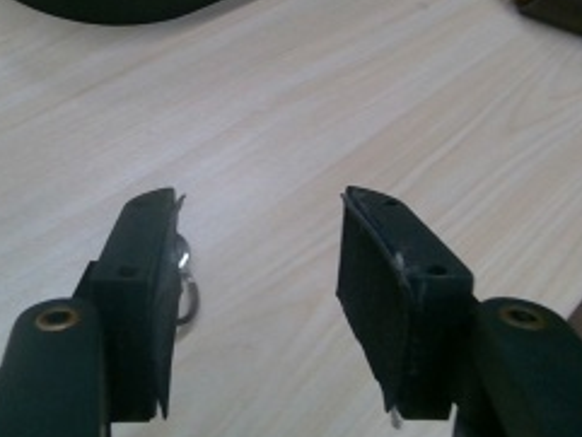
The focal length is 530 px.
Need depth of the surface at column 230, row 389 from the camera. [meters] About 0.175 m.
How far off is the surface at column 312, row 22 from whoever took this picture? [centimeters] It's 25.8 cm away.
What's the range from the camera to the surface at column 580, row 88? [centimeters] The camera is 30.2 cm from the surface at column 580, row 88.
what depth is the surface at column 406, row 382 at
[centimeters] Roughly 8.2 cm.
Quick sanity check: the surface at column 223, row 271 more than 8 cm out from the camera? yes
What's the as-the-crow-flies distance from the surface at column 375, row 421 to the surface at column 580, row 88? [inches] Somewhere around 8.6 in.
